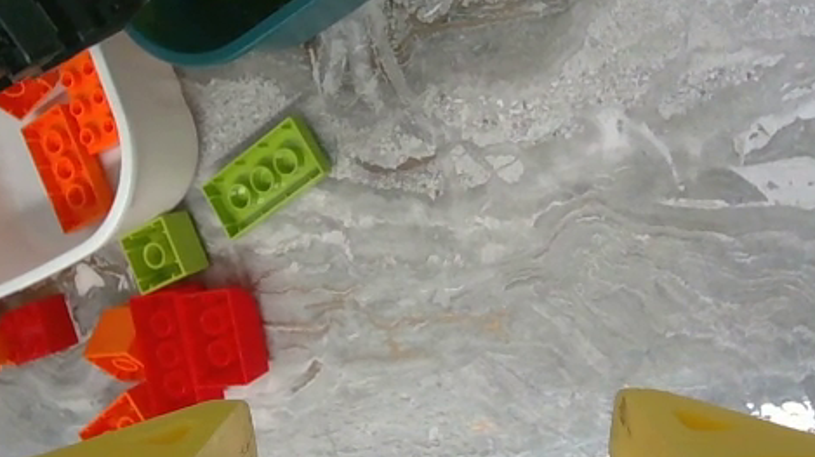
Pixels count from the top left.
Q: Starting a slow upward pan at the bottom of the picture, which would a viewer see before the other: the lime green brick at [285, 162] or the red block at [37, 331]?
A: the red block
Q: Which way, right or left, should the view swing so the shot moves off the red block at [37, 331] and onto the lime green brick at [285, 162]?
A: right
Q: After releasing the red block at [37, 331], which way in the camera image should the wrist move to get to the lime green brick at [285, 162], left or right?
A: right
